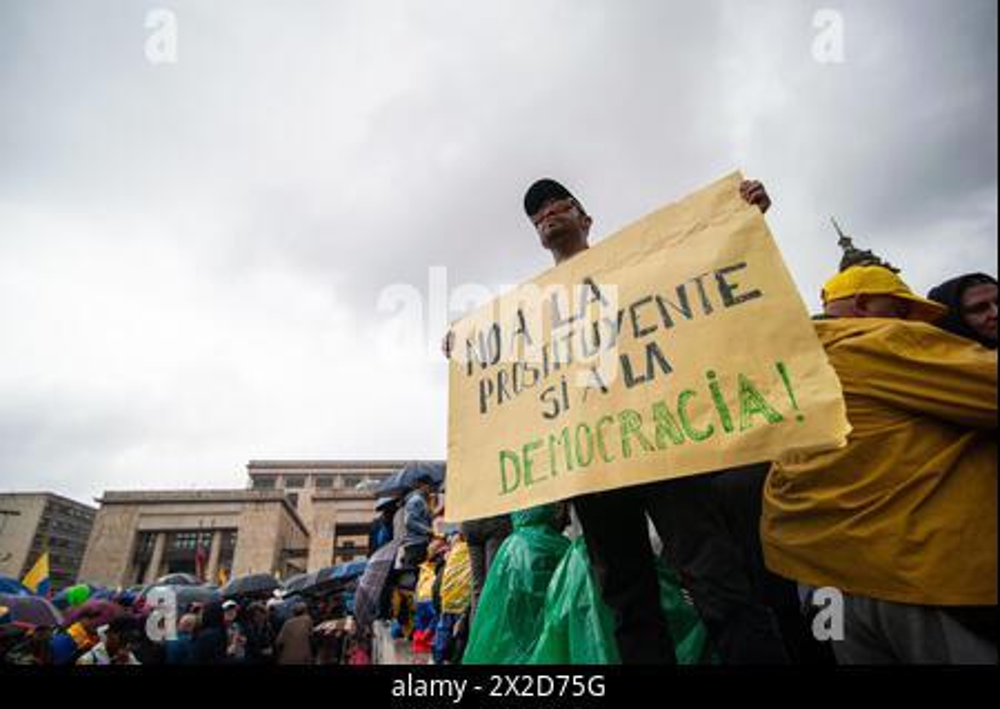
Tell me which of the hooded yellow raincoat and the umbrella located at (374, 585) sits nearer to the lens. Answer: the hooded yellow raincoat
Would you mind estimating how wide the hooded yellow raincoat is? Answer: 65 centimetres
